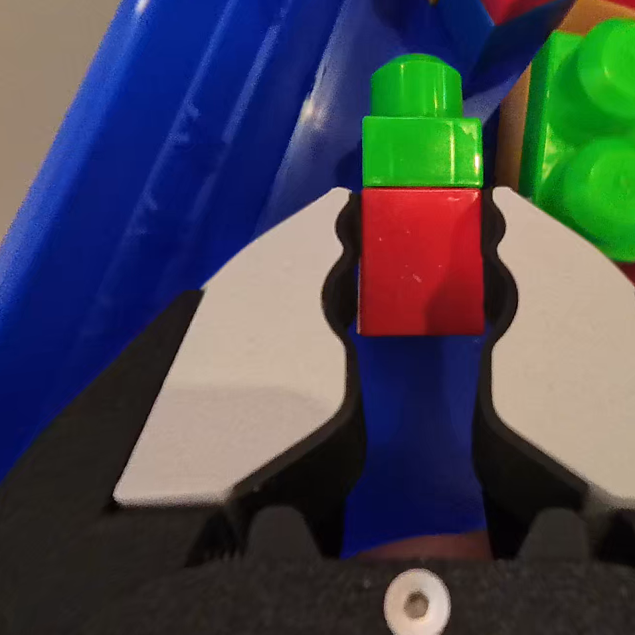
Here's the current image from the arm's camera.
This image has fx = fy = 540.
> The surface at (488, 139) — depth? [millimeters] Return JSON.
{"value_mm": 190}
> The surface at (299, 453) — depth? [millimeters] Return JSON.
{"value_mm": 72}
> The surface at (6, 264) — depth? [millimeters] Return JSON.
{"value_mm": 101}
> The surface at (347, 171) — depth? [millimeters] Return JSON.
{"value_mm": 197}
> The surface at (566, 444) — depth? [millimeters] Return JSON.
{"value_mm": 66}
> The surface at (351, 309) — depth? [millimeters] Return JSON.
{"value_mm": 109}
